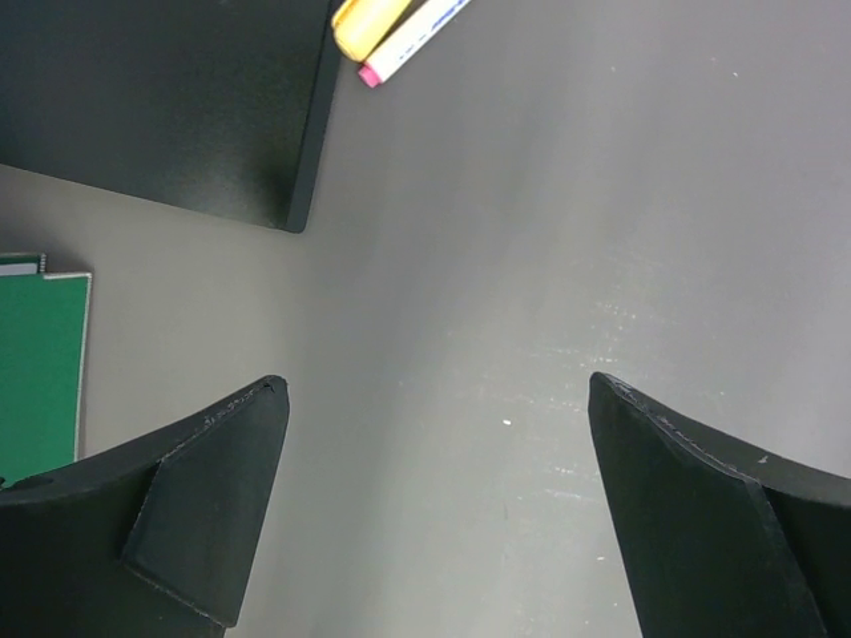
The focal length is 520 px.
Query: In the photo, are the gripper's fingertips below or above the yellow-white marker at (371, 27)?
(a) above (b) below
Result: (b)
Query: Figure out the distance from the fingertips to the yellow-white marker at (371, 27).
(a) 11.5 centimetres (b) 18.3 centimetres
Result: (b)
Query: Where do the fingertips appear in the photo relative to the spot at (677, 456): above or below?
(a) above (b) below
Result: (a)
